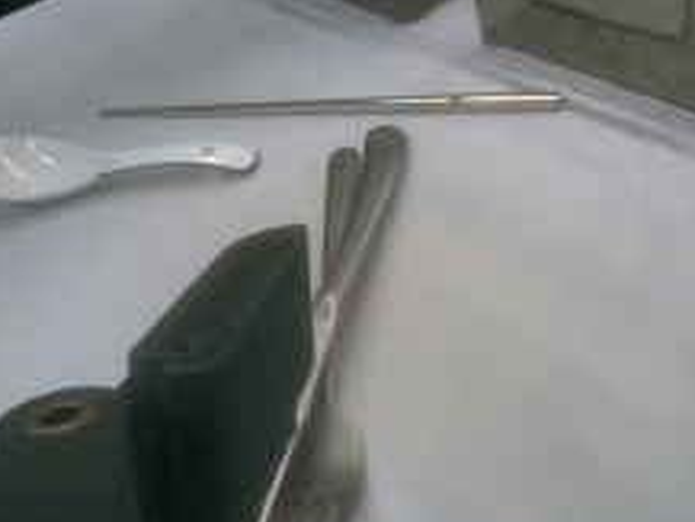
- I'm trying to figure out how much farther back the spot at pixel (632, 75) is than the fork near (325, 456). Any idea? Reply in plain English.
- Roughly 6.9 centimetres.
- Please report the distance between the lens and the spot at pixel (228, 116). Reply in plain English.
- Estimated at 34.9 centimetres.
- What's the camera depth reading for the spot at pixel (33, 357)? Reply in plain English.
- It's roughly 26.9 centimetres from the lens.
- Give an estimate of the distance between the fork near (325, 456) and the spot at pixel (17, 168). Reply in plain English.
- Around 21.8 centimetres.
